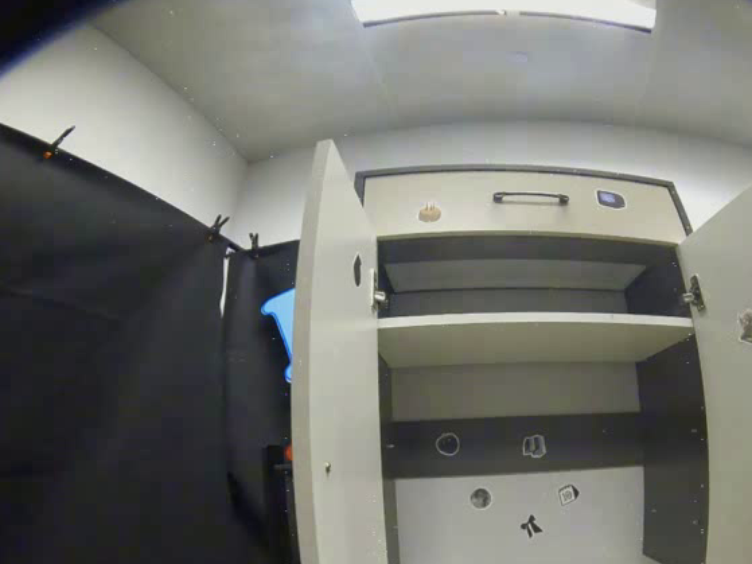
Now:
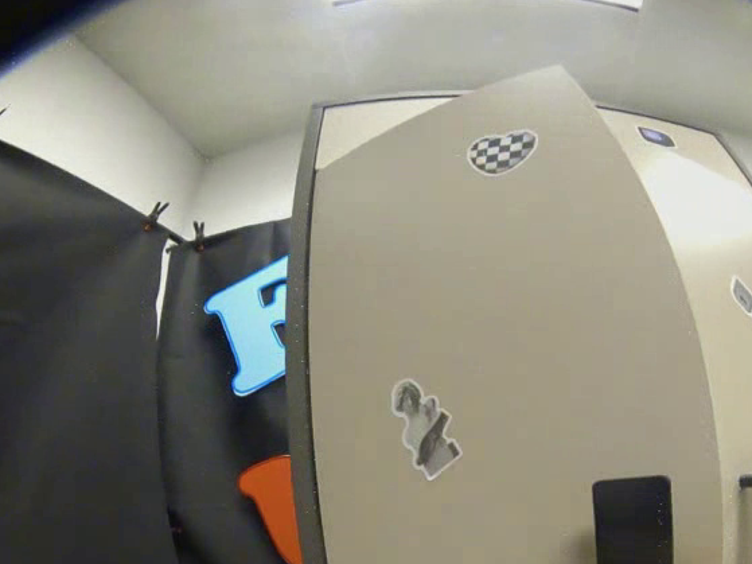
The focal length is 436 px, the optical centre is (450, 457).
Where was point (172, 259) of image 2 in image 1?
[231, 264]
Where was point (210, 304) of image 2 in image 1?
[266, 307]
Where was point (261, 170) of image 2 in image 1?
[304, 177]
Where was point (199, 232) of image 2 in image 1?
[255, 242]
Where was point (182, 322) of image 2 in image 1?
[241, 320]
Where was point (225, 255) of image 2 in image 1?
[278, 263]
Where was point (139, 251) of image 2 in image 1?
[204, 258]
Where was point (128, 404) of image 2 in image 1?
[198, 387]
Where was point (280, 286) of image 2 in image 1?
hidden
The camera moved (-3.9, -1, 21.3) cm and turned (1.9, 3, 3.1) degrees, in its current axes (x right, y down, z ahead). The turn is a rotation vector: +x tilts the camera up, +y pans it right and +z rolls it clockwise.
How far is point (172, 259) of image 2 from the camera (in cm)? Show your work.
Same point in image 1: (231, 264)
Lens distortion: too large to triangulate
Depth: about 77.2 cm
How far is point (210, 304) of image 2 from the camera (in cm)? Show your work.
Same point in image 1: (266, 307)
Lens distortion: too large to triangulate
Depth: about 80.9 cm
